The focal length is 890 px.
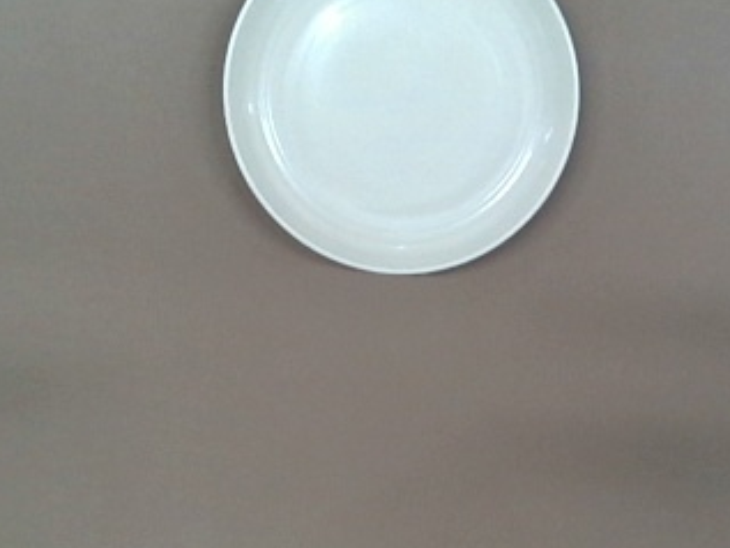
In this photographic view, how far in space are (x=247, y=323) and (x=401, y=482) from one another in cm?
14.2

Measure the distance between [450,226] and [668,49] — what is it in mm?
162

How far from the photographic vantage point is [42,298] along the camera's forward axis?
0.559 meters

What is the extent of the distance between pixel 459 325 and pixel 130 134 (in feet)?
0.742

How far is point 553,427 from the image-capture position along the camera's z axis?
55.8cm

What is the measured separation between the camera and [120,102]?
0.532m

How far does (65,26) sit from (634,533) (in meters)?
0.468

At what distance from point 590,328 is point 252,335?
0.687ft

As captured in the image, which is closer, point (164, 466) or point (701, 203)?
point (701, 203)

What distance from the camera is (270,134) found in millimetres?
523

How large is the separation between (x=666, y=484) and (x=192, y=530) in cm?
31.1

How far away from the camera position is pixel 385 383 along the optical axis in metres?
0.558

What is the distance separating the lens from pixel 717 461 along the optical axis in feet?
1.827

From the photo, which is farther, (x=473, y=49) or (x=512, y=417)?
(x=512, y=417)

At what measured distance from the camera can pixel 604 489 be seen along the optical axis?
0.564m

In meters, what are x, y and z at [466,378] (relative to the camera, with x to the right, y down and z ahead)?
(0.064, 0.066, 0.554)

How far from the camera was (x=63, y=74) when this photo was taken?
20.88 inches

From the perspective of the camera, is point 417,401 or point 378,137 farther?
point 417,401

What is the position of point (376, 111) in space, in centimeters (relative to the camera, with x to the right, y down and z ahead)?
(0.8, -9.3, 52.2)

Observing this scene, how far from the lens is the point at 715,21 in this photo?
504 millimetres

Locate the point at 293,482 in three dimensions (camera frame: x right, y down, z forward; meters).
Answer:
(-0.045, 0.135, 0.575)
